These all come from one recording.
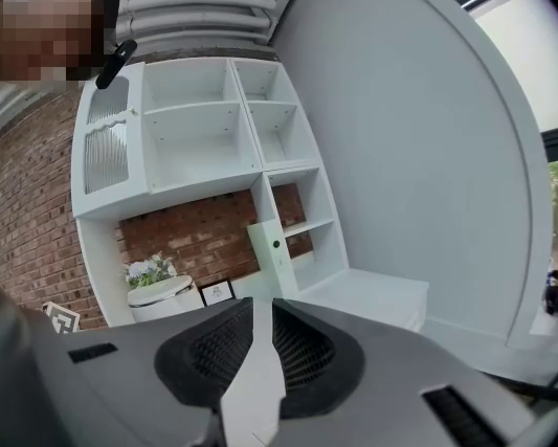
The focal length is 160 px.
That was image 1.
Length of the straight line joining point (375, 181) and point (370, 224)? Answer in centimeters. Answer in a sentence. A straight line from point (375, 181) to point (370, 224) would be 27.5cm long.
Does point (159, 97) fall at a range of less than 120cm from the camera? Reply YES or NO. YES.
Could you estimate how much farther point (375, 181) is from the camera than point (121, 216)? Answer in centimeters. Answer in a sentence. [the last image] Along the optical axis, point (375, 181) is offset behind point (121, 216) by 36.5cm.
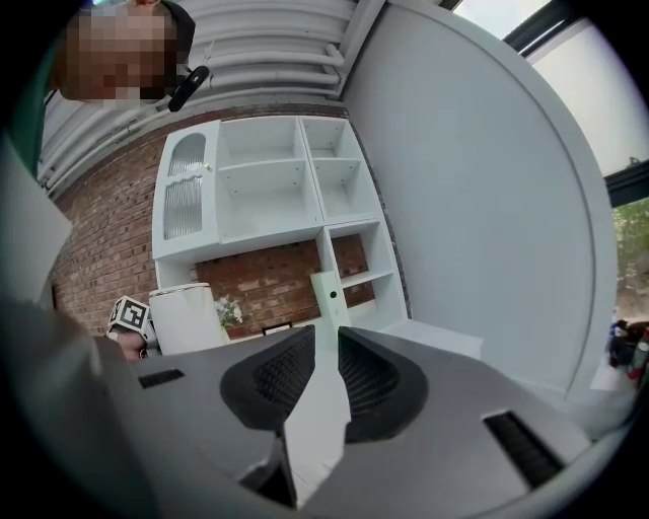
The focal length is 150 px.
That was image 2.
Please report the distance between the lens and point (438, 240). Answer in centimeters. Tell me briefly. The distance between the lens and point (438, 240) is 78.5cm.
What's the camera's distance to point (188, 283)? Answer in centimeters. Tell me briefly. The z-distance from the camera to point (188, 283) is 61.6cm.
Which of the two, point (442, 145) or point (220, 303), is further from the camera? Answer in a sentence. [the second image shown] Comparing point (220, 303) and point (442, 145), the more distant object is point (442, 145).
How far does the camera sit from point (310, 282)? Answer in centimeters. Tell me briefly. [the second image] Point (310, 282) lies at roughly 90.2cm from the camera.
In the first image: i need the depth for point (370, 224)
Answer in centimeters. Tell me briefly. The camera is separated from point (370, 224) by 96.6cm.
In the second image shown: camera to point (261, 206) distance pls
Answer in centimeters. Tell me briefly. Measured from the camera, point (261, 206) is 79.8cm away.
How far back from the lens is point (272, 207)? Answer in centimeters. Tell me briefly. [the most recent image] The picture puts point (272, 207) at a depth of 81.4cm.
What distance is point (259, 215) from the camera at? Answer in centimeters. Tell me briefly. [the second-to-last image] The depth at point (259, 215) is 77.4cm.
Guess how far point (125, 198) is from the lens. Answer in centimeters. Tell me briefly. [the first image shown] The depth of point (125, 198) is 36.0cm.
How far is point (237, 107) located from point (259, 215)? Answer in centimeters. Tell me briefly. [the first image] The real-world distance between point (237, 107) and point (259, 215) is approximately 51.3cm.
